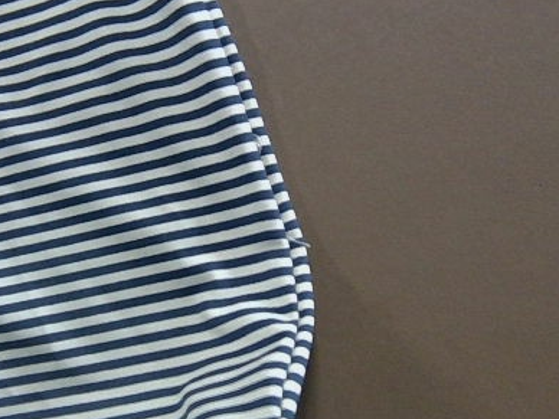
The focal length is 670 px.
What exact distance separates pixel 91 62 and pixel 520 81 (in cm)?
13.9

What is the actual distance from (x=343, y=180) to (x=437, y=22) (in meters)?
0.058

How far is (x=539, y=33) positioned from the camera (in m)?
0.215

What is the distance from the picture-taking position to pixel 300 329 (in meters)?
0.209

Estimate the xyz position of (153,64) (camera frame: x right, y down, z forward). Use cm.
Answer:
(-4.2, -4.8, 22.3)

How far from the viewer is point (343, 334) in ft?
0.695

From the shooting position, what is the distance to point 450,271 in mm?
210

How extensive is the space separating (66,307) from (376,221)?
0.351 feet

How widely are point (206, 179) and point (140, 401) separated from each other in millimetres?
77

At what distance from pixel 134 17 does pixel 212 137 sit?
0.049 meters

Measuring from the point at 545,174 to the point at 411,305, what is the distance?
0.057 m

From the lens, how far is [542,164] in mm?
211

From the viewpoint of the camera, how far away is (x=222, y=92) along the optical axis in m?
0.217

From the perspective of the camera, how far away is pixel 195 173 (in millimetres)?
219

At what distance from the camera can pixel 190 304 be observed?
0.216 m

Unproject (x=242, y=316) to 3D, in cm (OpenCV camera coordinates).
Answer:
(-1.2, 3.4, 21.3)

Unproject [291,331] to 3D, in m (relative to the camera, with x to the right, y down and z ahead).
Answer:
(0.004, 0.039, 0.208)

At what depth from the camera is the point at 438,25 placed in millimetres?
218
